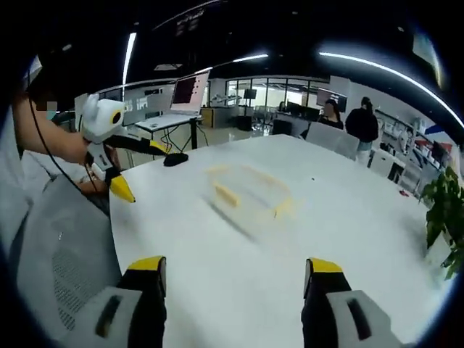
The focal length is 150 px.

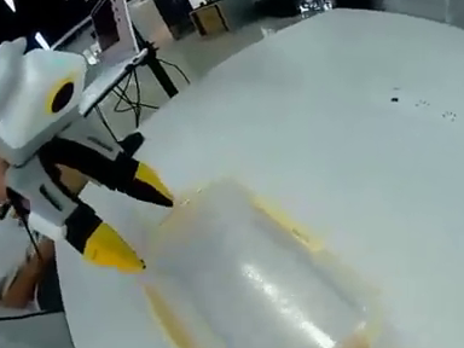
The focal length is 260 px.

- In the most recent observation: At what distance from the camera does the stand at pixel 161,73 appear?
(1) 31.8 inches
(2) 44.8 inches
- (1) 31.8 inches
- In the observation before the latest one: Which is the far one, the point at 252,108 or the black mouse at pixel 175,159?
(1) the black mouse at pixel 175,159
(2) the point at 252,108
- (2) the point at 252,108
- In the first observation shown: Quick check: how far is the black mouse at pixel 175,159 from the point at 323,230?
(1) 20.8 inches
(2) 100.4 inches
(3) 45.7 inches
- (1) 20.8 inches
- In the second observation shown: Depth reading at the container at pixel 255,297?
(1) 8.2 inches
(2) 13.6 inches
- (1) 8.2 inches
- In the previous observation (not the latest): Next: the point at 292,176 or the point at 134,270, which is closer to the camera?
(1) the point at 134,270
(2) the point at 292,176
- (1) the point at 134,270
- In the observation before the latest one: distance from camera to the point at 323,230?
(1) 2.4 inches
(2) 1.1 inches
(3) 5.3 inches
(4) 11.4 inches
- (4) 11.4 inches
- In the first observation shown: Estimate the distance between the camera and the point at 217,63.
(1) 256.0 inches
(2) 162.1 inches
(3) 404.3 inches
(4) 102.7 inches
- (2) 162.1 inches
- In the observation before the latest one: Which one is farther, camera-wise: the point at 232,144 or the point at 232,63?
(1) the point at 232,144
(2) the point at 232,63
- (2) the point at 232,63
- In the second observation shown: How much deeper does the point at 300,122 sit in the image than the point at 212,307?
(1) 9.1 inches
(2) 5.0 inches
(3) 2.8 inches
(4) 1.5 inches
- (2) 5.0 inches
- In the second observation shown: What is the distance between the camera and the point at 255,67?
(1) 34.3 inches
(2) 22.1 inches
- (2) 22.1 inches
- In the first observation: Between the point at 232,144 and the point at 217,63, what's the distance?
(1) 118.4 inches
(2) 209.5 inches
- (2) 209.5 inches
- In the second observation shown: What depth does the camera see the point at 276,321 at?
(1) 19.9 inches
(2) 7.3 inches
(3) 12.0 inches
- (2) 7.3 inches
